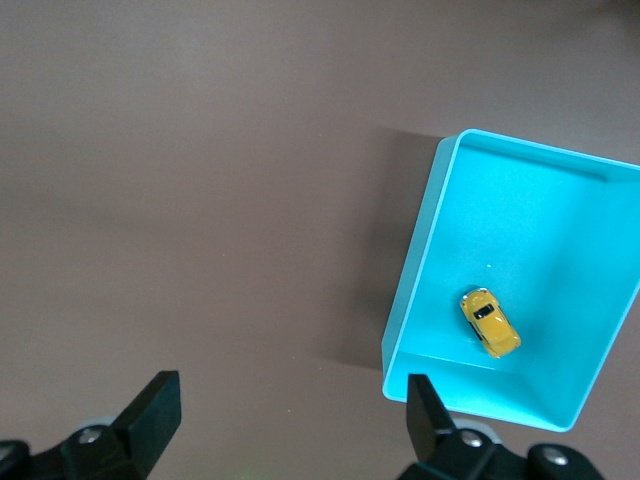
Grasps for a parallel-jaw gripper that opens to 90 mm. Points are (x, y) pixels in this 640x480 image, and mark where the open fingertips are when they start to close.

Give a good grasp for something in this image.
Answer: [[465, 332], [509, 307]]

